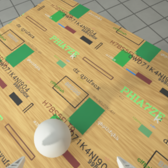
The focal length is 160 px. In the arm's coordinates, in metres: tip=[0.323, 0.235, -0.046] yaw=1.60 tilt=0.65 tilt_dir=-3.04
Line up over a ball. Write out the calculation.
Ball: pixel (52, 138)
Where the gripper would land if it went straight down: (72, 161)
Gap right in the picture ≈ -0.020 m
Gap up in the picture ≈ 0.022 m
Picture right, in the arm's axes = (cos(yaw), sin(yaw)) = (cos(1.60), sin(1.60)) = (-0.029, 1.000)
Picture up, in the arm's axes = (-sin(yaw), cos(yaw)) = (-1.000, -0.029)
Move = gap right × picture right + gap up × picture up = -0.020 × (-0.029, 1.000) + 0.022 × (-1.000, -0.029) = (-0.021, -0.021) m
Goal = tip + move = (0.323, 0.235) + (-0.021, -0.021) = (0.302, 0.214) m
Distance to move = √((-0.021)² + (-0.021)²) = 0.030 m
Lined up already (within 0.02 m)? 0.030 ≥ 0.02, so no
